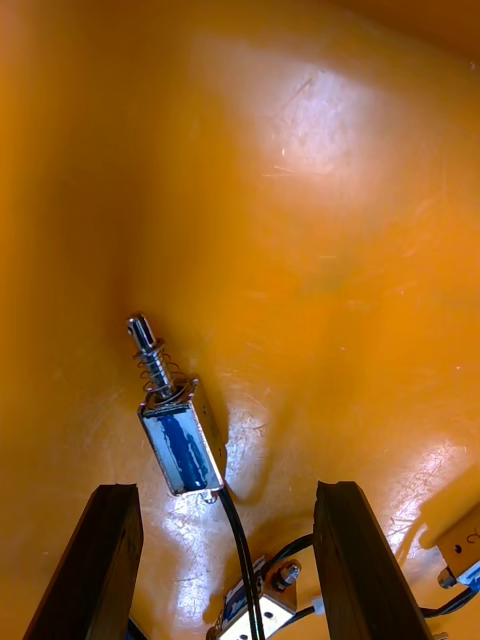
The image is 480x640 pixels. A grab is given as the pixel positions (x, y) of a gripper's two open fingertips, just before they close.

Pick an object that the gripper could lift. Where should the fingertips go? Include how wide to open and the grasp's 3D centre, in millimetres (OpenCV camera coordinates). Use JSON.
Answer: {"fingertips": [[107, 413], [241, 380]], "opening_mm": 39, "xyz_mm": [-16, 24, 109]}

